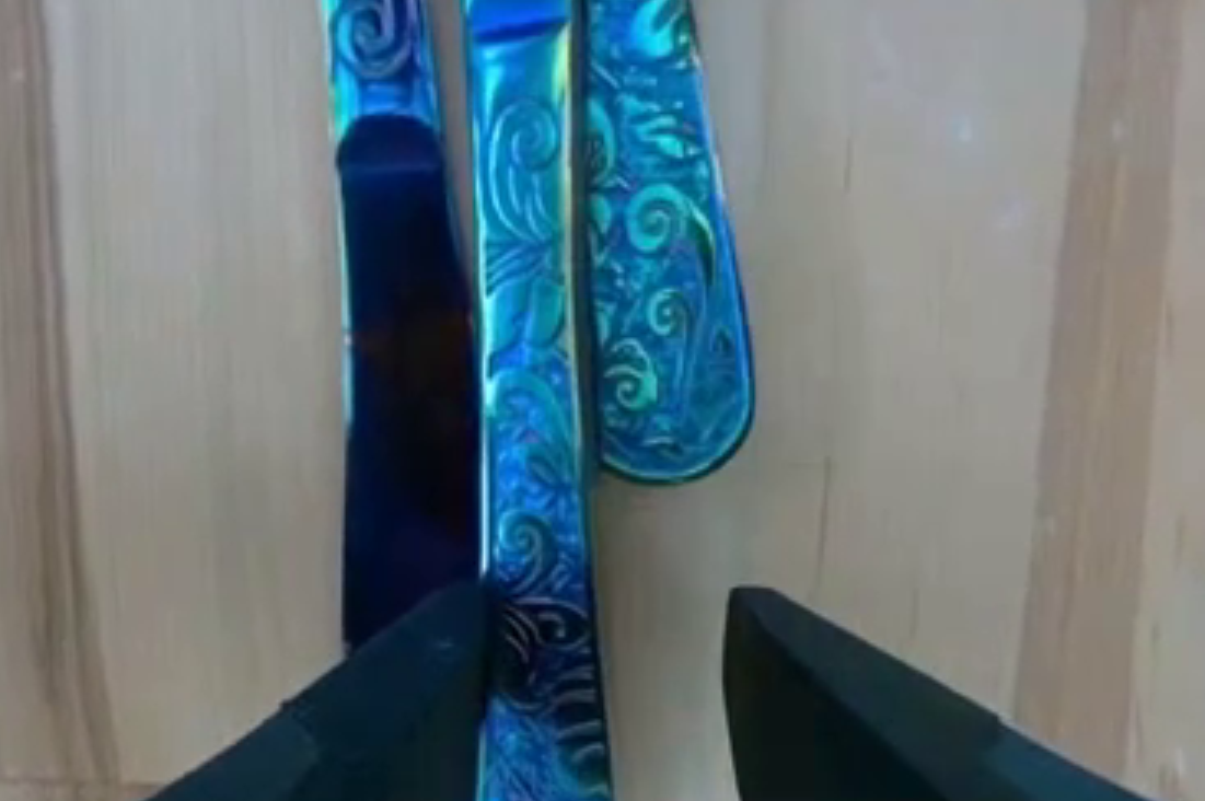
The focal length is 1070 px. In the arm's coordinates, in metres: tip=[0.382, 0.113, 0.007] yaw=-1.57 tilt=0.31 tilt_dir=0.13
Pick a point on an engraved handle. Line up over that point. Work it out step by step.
Engraved handle: at (533, 444)
Going straight down, the gripper lands at: (606, 639)
Error right in the image ≈ -0.008 m
Error up in the image ≈ 0.020 m
Image right, in the arm's axes = (cos(yaw), sin(yaw)) = (cos(-1.57), sin(-1.57)) = (0.001, -1.000)
Image up, in the arm's axes = (-sin(yaw), cos(yaw)) = (1.000, 0.001)
Move = error right × image right + error up × image up = -0.008 × (0.001, -1.000) + 0.020 × (1.000, 0.001) = (0.020, 0.008) m
Target = tip + move = (0.382, 0.113) + (0.020, 0.008) = (0.402, 0.121) m
Distance to move = √(0.020² + 0.008²) = 0.022 m
Lined up before moving (within 0.02 m)? 0.022 ≥ 0.02, so no
